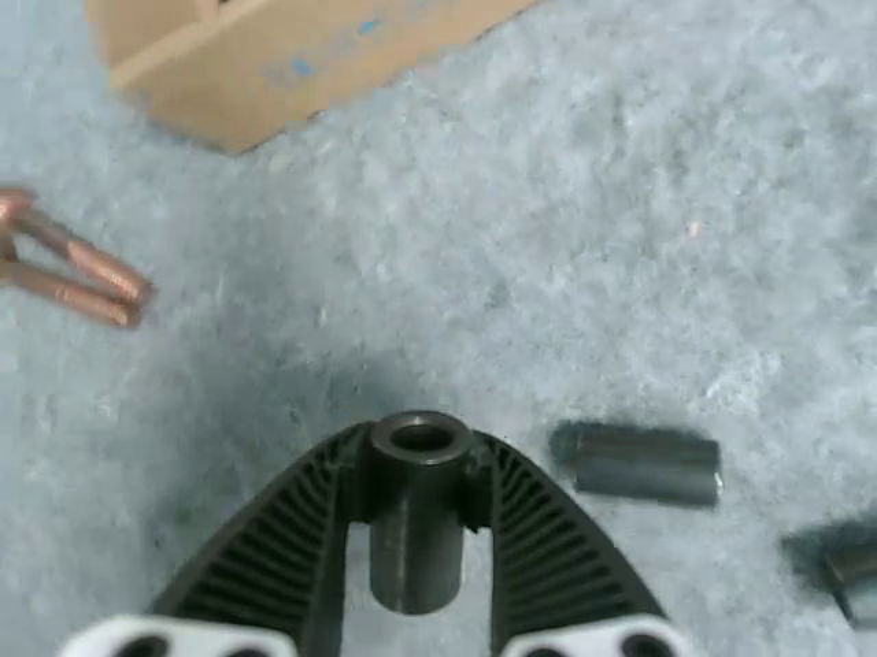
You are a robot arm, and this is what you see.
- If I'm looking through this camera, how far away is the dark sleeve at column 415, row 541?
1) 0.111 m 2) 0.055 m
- 1) 0.111 m
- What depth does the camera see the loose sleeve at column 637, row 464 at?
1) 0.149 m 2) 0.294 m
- 1) 0.149 m
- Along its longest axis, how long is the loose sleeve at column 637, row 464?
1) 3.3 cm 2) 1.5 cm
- 1) 3.3 cm
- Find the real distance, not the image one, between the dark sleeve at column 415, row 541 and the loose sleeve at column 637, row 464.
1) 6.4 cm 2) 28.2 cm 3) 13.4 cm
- 1) 6.4 cm
